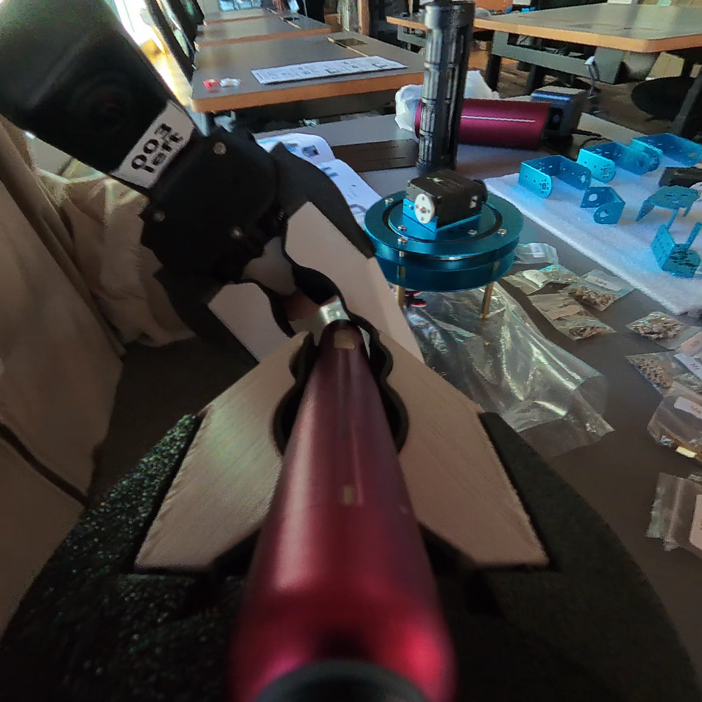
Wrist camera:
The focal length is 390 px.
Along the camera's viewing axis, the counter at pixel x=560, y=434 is 9.7 inches out.
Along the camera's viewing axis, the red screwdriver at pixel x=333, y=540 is 1.7 inches out.
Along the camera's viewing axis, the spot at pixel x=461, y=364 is 11.7 inches out.
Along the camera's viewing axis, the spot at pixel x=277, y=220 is 7.4 inches out.
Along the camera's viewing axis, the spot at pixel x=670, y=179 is 18.4 inches out.
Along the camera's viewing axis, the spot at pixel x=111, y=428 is 10.6 inches out.
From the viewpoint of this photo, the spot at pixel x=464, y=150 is 25.7 inches away.
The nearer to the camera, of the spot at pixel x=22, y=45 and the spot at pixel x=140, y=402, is the spot at pixel x=22, y=45.
